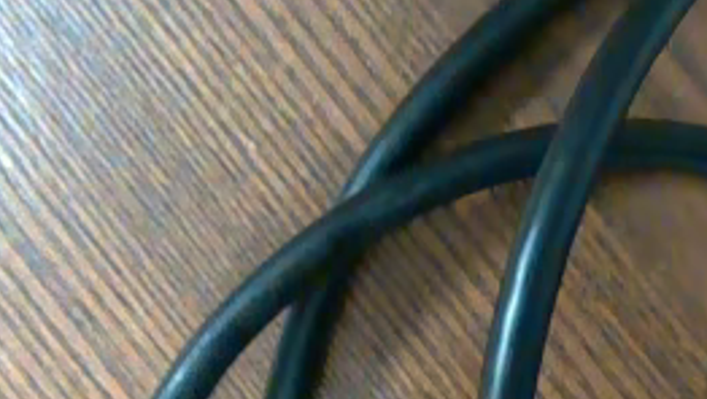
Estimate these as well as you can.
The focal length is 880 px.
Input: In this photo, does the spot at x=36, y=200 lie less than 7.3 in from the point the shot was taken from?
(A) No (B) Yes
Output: B
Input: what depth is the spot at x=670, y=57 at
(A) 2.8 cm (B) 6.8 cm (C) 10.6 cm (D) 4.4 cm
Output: C
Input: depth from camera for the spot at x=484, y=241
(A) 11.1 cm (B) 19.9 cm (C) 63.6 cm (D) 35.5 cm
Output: A
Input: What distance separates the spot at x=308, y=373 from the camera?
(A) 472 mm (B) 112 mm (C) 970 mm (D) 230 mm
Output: B
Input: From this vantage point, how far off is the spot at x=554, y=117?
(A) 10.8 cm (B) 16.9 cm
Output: A
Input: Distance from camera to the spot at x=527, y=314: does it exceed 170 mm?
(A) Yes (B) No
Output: B
